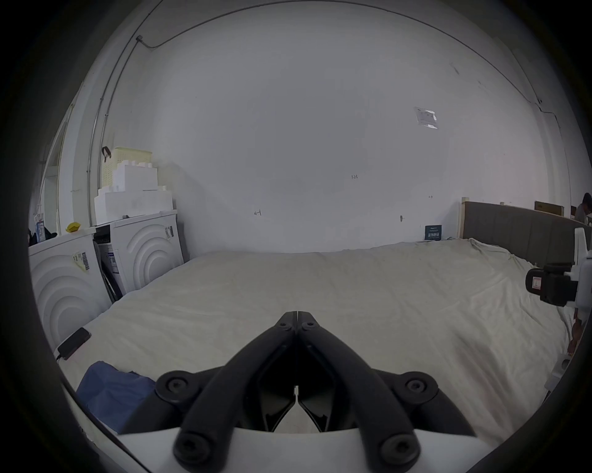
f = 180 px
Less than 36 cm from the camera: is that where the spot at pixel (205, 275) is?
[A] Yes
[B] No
[B] No
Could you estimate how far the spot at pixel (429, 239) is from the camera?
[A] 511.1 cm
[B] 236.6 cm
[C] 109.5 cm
[C] 109.5 cm
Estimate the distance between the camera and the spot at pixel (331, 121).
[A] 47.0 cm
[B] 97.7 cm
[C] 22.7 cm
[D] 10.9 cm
[B] 97.7 cm
